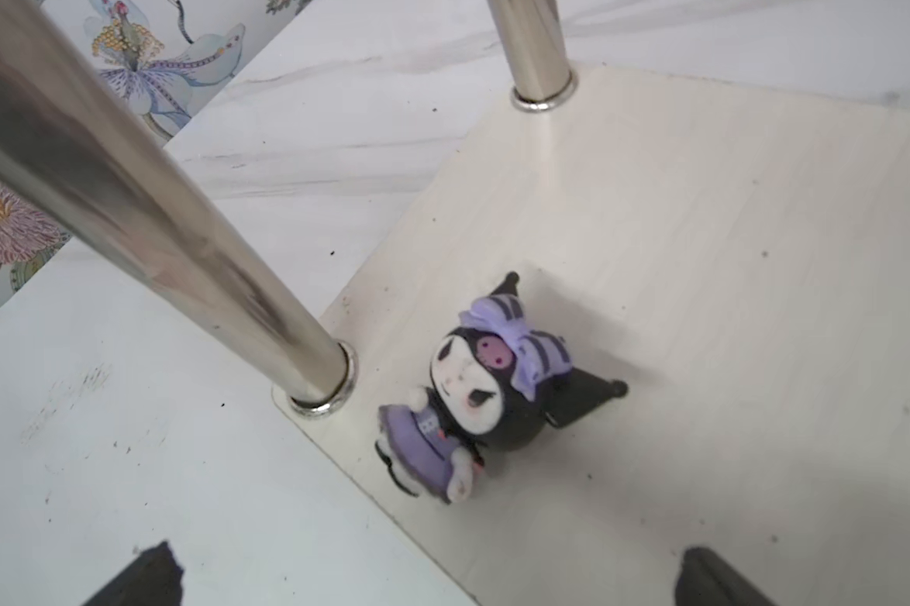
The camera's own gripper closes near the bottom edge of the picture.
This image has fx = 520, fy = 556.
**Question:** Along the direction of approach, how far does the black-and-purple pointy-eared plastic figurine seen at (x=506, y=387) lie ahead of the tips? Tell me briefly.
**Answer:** Approx. 5.1 centimetres.

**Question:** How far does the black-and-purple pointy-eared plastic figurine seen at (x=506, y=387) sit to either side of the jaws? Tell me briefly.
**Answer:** Around 2.4 centimetres to the right.

